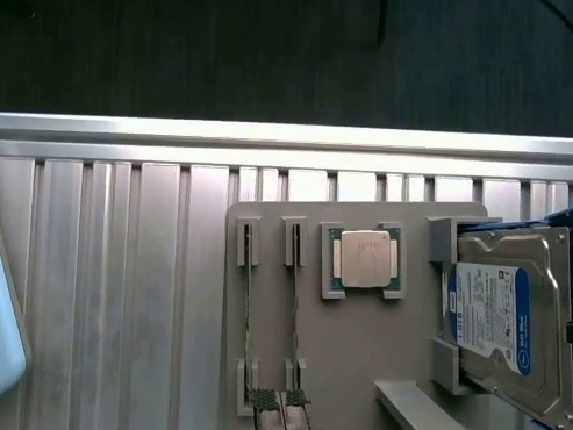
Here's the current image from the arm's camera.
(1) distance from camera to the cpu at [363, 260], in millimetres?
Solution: 352
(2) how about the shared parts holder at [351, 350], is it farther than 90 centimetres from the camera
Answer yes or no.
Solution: No
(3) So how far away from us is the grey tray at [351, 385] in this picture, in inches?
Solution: 14.1
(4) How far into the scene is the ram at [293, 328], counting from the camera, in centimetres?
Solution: 35.4
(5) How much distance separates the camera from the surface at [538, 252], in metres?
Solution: 0.245
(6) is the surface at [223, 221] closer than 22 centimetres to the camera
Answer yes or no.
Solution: No
